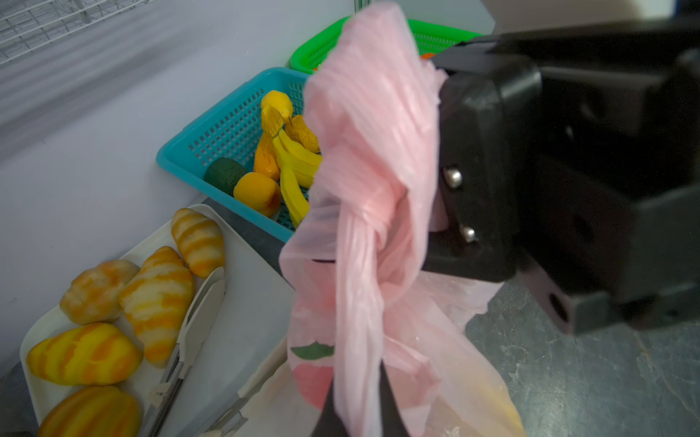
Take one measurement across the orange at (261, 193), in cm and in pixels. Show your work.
Real size ~ 6.4 cm
Opposite edges: (239, 181), (279, 203)
Apparent size = sqrt((279 - 239)**2 + (203 - 181)**2) = 46 px
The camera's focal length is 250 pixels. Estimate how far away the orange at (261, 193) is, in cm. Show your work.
Depth = focal length * real size / apparent size = 250 * 6.4 / 46 = 34.8 cm
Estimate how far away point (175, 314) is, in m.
0.299
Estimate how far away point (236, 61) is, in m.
0.428
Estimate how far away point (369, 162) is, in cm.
6.1
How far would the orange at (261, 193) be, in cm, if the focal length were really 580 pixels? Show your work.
Depth = focal length * real size / apparent size = 580 * 6.4 / 46 = 80.7 cm
